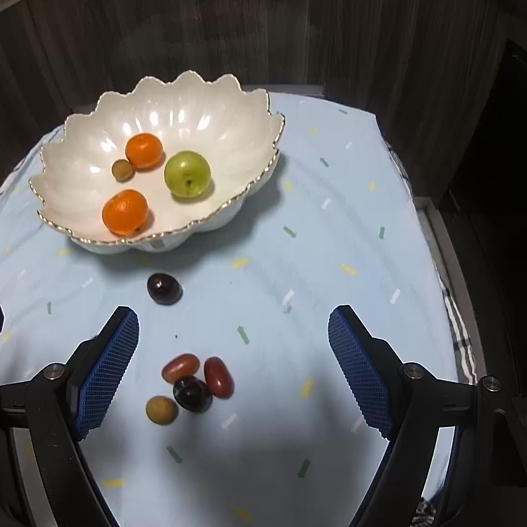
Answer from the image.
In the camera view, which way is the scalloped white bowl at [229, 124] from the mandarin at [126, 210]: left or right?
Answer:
Right
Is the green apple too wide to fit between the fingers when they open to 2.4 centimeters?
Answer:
Yes
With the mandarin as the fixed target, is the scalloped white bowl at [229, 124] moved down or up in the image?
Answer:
Down
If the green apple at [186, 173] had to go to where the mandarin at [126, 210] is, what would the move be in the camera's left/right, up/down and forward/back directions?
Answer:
Left by 5.4 centimeters / down by 3.7 centimeters / back by 1.8 centimeters
